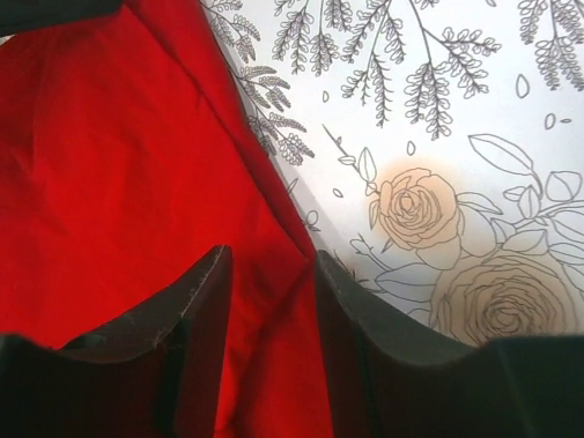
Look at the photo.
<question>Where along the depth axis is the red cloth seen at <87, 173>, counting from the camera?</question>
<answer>~21.5 cm</answer>
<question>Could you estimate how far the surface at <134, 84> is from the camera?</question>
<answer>~20.2 cm</answer>
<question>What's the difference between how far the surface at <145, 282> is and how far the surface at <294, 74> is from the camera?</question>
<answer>~2.9 cm</answer>
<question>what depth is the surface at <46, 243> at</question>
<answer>~23.9 cm</answer>
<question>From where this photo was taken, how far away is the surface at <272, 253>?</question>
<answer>~17.1 cm</answer>
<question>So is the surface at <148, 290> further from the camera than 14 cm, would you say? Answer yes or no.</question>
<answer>yes</answer>
